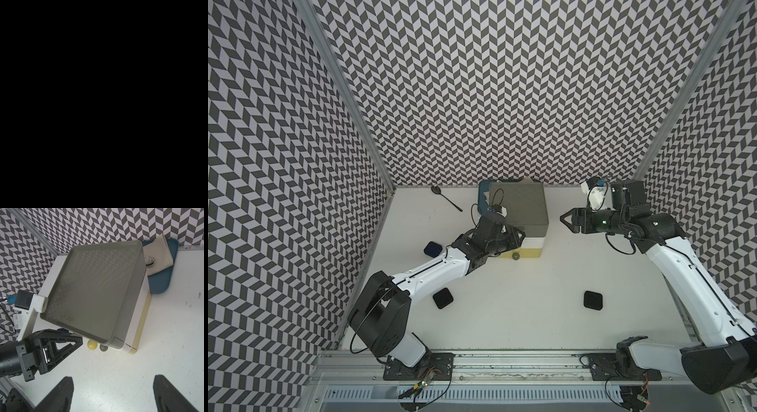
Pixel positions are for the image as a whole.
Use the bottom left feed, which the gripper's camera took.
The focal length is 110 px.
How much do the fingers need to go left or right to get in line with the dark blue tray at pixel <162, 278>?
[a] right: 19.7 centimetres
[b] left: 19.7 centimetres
a
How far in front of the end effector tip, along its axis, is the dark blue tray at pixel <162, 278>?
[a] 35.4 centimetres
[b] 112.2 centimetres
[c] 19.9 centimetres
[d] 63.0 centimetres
a
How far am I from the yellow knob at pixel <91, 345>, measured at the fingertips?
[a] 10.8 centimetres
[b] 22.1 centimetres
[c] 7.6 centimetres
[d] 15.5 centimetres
b
